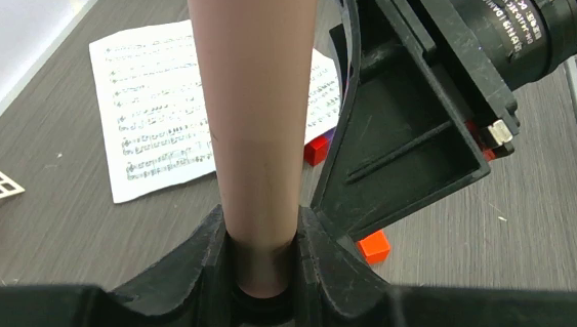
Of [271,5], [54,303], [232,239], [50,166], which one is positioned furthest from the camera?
[50,166]

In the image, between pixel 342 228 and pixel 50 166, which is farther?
pixel 50 166

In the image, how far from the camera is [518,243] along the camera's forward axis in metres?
0.456

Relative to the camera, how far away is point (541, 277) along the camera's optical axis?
17.12 inches

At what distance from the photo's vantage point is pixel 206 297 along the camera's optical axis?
8.7 centimetres

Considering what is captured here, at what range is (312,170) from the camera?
503 mm

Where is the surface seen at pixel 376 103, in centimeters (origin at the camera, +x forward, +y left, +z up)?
(18.4, -3.6, 2.5)

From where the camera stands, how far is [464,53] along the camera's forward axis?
0.578ft

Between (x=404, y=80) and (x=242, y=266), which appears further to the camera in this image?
(x=404, y=80)

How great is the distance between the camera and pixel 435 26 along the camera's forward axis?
178 mm

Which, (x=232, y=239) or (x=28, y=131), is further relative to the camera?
(x=28, y=131)

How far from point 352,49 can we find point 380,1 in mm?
22

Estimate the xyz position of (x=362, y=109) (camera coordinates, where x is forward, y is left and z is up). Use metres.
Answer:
(0.184, -0.030, 0.022)

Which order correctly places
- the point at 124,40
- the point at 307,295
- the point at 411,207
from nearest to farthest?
1. the point at 307,295
2. the point at 411,207
3. the point at 124,40

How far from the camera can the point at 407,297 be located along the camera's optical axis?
0.128 feet

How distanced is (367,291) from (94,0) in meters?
0.748

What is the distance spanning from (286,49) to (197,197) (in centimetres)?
42.2

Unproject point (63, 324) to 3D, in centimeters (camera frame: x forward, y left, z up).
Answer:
(3.4, 1.8, -1.3)

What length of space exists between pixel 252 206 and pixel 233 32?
45 millimetres

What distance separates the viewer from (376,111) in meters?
0.184

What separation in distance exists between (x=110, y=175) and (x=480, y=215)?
15.89 inches

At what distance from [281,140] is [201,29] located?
1.04 inches

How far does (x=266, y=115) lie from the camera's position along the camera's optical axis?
79mm
